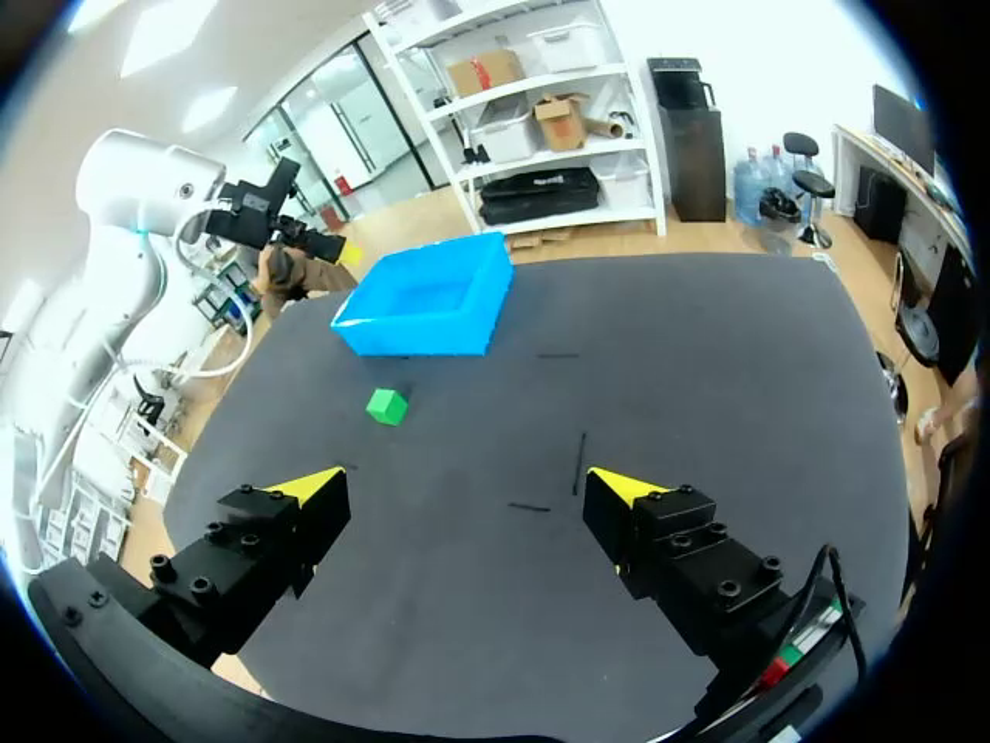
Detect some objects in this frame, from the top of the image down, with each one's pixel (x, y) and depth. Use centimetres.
- cardboard box: [560, 119], 118.0 cm
- white metal shelf: [596, 146], 124.4 cm
- black bag: [518, 197], 172.8 cm
- white metal shelf: [600, 214], 157.9 cm
- blue plastic bin: [447, 297], 49.2 cm
- green cube: [384, 406], 35.5 cm

